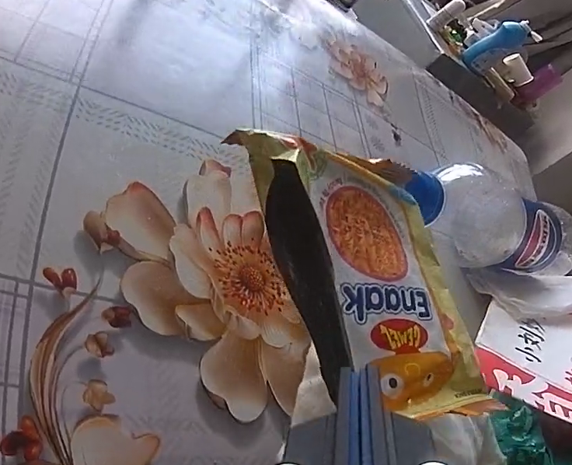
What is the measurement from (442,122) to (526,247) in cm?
19.7

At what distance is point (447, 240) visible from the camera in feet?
1.095

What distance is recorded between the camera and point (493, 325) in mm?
267

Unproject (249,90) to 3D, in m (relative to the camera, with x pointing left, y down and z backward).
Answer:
(0.023, -0.085, -0.277)

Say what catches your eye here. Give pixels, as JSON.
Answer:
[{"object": "Enaak wrapper", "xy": [389, 282]}]

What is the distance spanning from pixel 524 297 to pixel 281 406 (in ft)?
0.695

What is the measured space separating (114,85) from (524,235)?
10.44 inches

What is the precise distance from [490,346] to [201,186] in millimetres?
174

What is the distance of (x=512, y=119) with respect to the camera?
1.290 meters

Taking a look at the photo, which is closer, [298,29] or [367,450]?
[367,450]

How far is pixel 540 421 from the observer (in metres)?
0.198

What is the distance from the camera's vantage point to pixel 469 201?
0.269m

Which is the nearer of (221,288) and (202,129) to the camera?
(221,288)

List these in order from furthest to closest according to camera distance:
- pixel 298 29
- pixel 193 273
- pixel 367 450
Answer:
1. pixel 298 29
2. pixel 193 273
3. pixel 367 450

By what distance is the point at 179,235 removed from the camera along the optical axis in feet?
0.636

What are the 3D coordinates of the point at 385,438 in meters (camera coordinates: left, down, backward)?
(-0.020, 0.042, -0.091)

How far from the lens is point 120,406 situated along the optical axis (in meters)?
0.142

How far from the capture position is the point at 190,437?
5.91 inches
